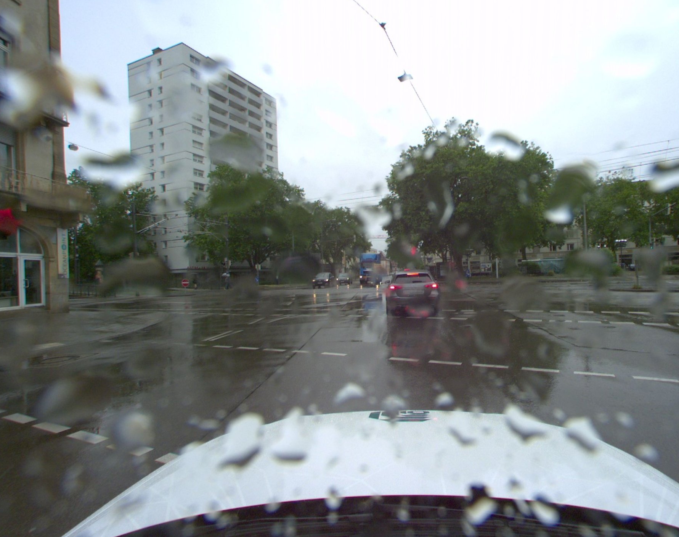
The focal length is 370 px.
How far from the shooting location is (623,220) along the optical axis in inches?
2058

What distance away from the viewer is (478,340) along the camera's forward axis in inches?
281

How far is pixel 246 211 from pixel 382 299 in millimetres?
53012

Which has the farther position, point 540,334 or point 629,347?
point 540,334

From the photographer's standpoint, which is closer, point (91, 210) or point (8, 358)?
point (8, 358)

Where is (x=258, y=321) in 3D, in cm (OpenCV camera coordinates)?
(-255, 172, 1277)

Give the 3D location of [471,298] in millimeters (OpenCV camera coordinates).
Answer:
(5993, 1340, 15844)

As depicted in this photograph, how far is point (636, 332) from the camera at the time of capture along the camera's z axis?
691 cm

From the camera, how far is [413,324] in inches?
428

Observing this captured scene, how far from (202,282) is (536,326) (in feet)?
95.9

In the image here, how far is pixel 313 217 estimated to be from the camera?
68129mm

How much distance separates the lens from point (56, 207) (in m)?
17.5

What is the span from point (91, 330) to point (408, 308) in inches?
391

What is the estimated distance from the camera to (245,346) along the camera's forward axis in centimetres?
820

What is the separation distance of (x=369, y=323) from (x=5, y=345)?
8.77 metres

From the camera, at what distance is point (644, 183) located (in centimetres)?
5435

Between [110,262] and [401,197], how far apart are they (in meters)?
54.1

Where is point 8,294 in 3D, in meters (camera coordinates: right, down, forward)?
(-15.28, 1.22, 20.01)

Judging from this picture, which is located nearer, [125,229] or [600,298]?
[600,298]

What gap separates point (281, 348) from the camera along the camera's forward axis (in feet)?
25.1

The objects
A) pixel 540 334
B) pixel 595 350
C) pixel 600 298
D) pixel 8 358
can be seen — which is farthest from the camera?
pixel 600 298

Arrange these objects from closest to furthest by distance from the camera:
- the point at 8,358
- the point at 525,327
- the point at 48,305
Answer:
the point at 525,327 < the point at 8,358 < the point at 48,305

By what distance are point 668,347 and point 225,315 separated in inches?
1613
